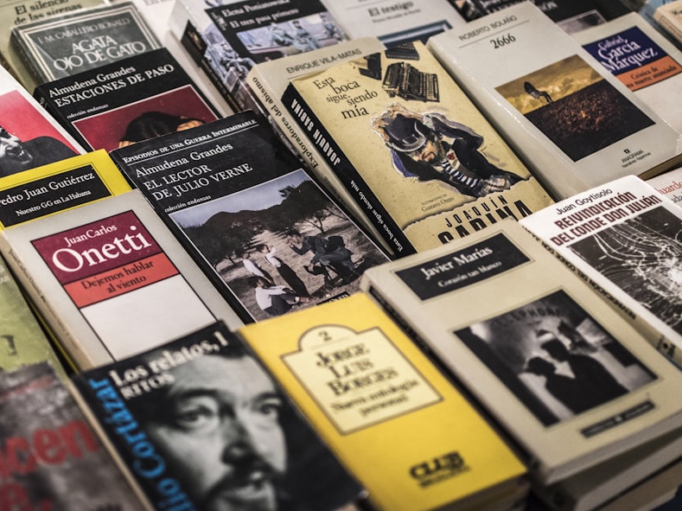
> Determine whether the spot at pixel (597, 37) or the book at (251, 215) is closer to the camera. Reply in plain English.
In this photo, of the spot at pixel (597, 37) and the book at (251, 215), the one closer to the camera is the book at (251, 215).
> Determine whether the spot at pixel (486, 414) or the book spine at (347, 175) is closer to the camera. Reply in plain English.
In this photo, of the spot at pixel (486, 414) and the book spine at (347, 175), the one closer to the camera is the spot at pixel (486, 414).
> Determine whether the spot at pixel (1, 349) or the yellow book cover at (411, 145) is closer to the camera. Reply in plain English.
In this photo, of the spot at pixel (1, 349) and the yellow book cover at (411, 145), the one closer to the camera is the spot at pixel (1, 349).
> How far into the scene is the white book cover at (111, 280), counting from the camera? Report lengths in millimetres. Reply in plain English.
In camera coordinates, the white book cover at (111, 280) has a depth of 1139 mm.
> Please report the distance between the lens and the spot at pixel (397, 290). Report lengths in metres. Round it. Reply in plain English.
From the lens, the spot at pixel (397, 290) is about 1.10 m away.
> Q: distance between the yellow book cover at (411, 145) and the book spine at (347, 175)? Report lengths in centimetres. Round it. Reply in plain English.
As the crow flies, the yellow book cover at (411, 145) to the book spine at (347, 175) is 7 cm.
